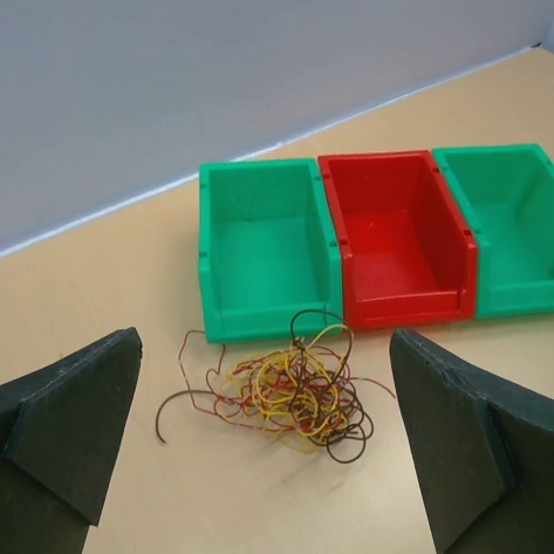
What depth does the camera see the green bin at x=261, y=252 at?
[a] 96.2 cm [b] 49.1 cm
-> [b] 49.1 cm
Guess how far the counter at x=80, y=305 is from the lens.
[a] 95.5 cm [b] 45.2 cm
-> [b] 45.2 cm
What's the grasp width for the green bin at x=261, y=252?
[a] 6.6 cm [b] 11.8 cm
-> [b] 11.8 cm
